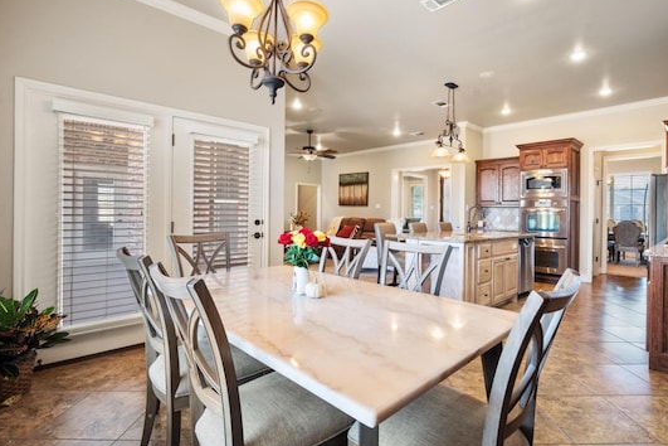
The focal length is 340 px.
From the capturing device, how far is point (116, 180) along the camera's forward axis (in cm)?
281

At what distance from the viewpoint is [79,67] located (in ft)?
8.61

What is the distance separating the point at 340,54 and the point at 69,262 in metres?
3.16

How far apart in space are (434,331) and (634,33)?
3.84 metres

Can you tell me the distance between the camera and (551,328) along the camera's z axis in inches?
38.2

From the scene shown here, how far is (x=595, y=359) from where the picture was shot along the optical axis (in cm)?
268

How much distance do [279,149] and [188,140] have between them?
94cm

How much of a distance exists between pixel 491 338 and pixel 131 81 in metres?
3.15

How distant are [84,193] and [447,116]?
5.37 m

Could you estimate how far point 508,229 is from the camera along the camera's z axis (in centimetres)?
651

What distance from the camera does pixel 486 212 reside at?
683 centimetres

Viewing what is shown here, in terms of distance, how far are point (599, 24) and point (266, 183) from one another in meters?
3.51

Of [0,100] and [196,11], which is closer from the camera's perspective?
[0,100]

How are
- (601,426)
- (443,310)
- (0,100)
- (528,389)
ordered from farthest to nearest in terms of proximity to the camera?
1. (0,100)
2. (601,426)
3. (443,310)
4. (528,389)

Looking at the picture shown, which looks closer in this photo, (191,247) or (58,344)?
(58,344)

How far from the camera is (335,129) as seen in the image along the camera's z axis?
721 centimetres

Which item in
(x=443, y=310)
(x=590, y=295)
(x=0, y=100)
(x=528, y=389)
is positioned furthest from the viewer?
(x=590, y=295)

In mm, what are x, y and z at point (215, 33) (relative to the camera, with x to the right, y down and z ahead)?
(-1109, -1799, 3268)

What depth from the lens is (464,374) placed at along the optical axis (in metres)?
2.48

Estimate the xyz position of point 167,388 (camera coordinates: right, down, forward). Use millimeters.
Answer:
(-653, 655, 1423)

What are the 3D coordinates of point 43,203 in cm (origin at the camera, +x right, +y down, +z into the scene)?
(-203, -14, 254)

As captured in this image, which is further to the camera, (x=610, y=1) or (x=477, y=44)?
(x=477, y=44)

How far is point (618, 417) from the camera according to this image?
75.5 inches
